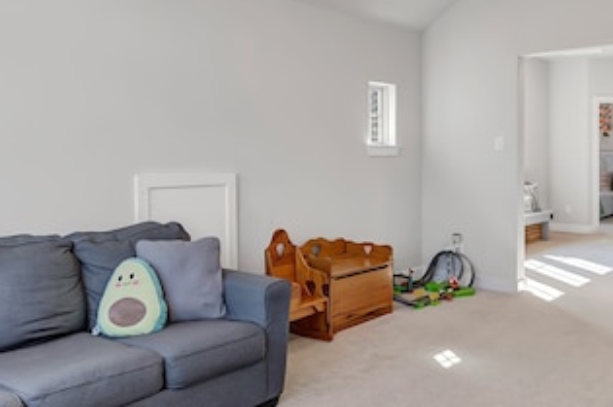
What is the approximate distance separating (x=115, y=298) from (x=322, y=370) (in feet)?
4.58

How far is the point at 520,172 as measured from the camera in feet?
19.9

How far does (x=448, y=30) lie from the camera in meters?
6.31

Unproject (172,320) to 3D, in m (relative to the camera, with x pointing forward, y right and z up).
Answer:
(3.27, -0.67, -0.57)

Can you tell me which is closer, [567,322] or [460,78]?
[567,322]

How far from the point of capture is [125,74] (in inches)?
148

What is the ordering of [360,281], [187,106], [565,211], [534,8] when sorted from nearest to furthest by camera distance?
1. [187,106]
2. [360,281]
3. [534,8]
4. [565,211]

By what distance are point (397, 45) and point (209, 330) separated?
3935mm

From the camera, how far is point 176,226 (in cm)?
378

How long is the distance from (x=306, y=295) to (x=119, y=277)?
1661 millimetres

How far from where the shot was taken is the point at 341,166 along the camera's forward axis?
554 cm

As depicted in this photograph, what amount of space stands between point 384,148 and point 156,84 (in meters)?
2.65

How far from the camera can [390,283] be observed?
5290mm

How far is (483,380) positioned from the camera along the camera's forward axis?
12.7 feet

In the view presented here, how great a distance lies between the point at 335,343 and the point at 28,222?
7.04ft

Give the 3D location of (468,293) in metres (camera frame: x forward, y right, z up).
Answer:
(6.02, 1.40, -0.76)

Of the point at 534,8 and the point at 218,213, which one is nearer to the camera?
the point at 218,213

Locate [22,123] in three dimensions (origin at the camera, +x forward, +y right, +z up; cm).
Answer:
(328, -147, 41)

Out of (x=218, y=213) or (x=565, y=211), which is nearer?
(x=218, y=213)

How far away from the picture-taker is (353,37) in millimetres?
5587

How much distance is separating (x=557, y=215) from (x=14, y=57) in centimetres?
866

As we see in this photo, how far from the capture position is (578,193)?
9905 millimetres

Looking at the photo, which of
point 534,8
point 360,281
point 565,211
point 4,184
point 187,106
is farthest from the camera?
point 565,211
